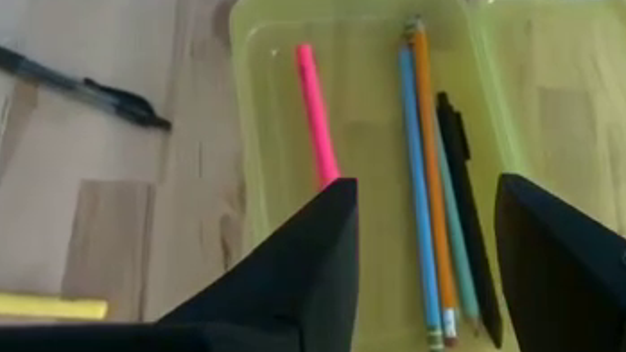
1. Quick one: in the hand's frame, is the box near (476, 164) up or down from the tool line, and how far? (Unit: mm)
Down 100 mm.
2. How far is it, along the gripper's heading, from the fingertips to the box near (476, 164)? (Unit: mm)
209 mm.
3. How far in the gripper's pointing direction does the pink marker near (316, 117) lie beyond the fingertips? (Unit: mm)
204 mm.
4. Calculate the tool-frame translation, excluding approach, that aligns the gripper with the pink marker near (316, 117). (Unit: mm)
Left 40 mm, down 68 mm.
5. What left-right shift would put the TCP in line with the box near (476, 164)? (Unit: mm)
Right 52 mm.
